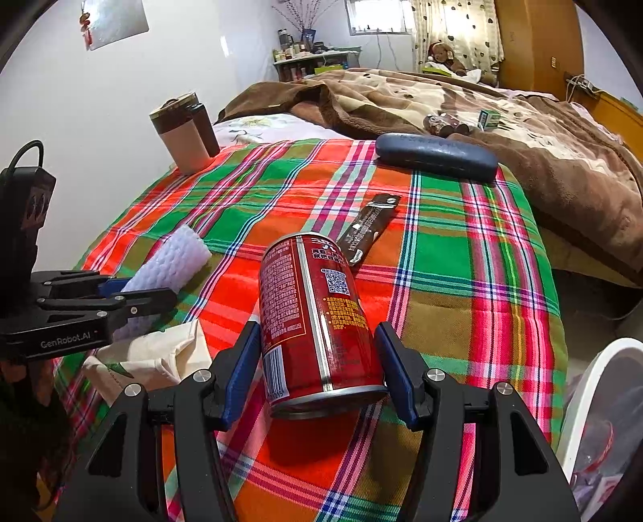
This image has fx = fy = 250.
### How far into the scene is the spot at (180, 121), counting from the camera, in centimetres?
~28.7 centimetres

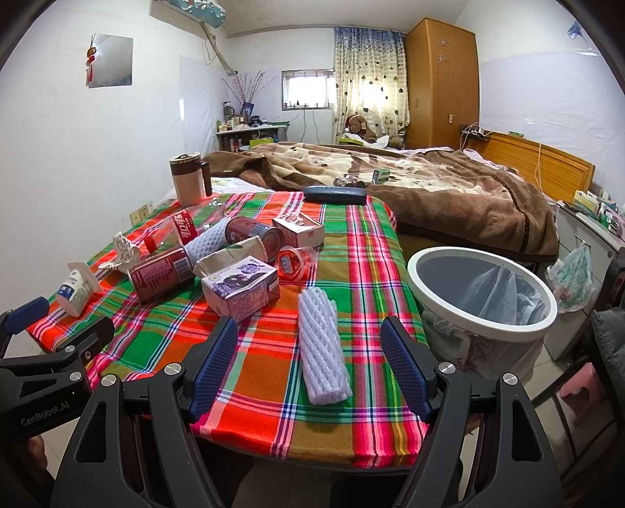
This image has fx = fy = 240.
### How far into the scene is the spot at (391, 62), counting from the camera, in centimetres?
~193.3 centimetres

